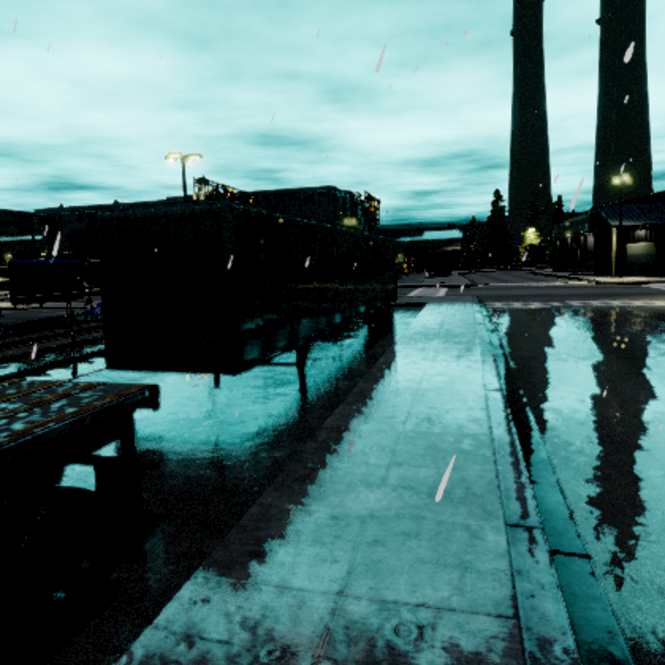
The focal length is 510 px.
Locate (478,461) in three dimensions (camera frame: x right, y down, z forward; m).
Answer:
(1.81, 1.58, 6.36)

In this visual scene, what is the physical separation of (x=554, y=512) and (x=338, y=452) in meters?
2.67

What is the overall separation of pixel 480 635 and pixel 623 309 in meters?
25.5

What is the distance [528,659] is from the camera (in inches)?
129

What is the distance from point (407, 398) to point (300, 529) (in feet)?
15.5

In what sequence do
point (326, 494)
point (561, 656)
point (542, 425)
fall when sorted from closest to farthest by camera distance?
point (561, 656) < point (326, 494) < point (542, 425)

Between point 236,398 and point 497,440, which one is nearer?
point 497,440

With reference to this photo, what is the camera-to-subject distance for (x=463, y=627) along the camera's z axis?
11.8 ft

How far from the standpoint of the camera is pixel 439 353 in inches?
531

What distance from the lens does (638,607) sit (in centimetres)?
411

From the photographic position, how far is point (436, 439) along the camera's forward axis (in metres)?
7.17

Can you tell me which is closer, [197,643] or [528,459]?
[197,643]

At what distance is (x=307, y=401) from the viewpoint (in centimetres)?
1109

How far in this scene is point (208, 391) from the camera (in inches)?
481

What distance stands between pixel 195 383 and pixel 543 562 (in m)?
10.3

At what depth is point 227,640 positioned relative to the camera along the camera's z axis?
140 inches

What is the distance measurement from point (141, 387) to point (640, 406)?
8.48 meters

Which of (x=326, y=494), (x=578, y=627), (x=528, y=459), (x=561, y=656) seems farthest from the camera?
(x=528, y=459)

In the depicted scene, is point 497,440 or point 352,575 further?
point 497,440

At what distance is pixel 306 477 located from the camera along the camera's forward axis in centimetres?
609

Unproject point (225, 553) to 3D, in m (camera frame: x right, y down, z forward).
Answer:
(-0.93, 1.92, 4.59)

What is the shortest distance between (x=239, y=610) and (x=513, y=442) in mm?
4367

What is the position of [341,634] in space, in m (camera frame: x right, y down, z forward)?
(0.06, 2.02, 3.58)
